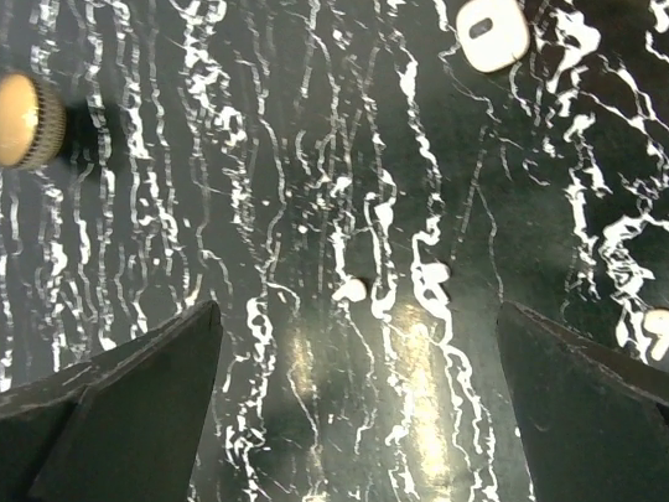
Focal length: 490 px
point-to-point distance the spot at [449, 62]–the spot at [392, 485] (m):
0.34
point-to-point distance the spot at [16, 148]–the spot at [612, 310] (m):
0.62
point-to-point distance the spot at [167, 355]–the spot at [221, 398] (m):
0.39
farther item, the spot at [449, 62] vs the spot at [221, 398]:
spot at [221, 398]
